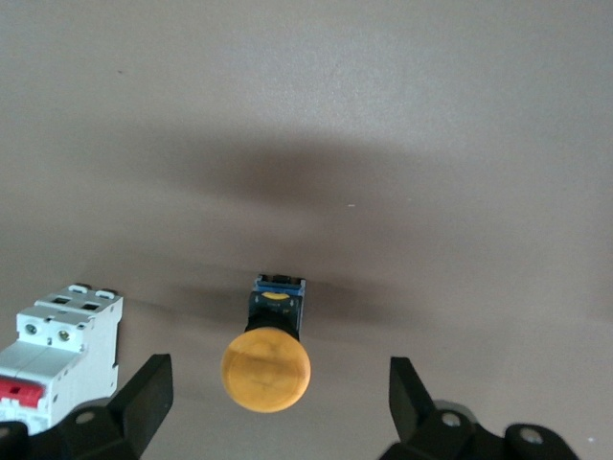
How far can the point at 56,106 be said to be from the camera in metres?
0.207

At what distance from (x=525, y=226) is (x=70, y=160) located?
0.887 feet

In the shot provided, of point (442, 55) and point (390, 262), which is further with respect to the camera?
point (390, 262)

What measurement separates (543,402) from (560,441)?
0.625 ft

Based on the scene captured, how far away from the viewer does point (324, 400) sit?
0.254 metres

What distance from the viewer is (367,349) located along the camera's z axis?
242 millimetres

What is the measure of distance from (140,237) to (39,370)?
0.277 feet

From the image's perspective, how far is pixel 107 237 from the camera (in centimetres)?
22.6

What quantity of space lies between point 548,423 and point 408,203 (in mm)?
187

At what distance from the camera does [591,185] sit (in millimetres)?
211

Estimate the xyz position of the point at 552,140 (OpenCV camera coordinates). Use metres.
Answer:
(0.136, -0.051, 0.205)

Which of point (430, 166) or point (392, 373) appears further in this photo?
point (430, 166)

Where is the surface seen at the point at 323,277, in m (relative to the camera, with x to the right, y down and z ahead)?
(0.009, 0.028, 0.230)

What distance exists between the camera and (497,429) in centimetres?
25.6

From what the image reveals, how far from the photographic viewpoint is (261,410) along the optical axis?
160mm

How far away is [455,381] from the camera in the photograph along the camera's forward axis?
0.247 metres

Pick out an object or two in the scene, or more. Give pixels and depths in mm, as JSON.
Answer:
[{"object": "white circuit breaker", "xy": [53, 345], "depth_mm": 198}]
